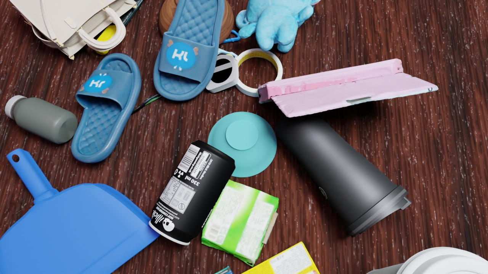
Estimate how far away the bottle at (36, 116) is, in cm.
60.2
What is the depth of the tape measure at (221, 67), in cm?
64.0
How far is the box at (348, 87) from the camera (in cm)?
55.8
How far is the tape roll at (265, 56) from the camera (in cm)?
65.2
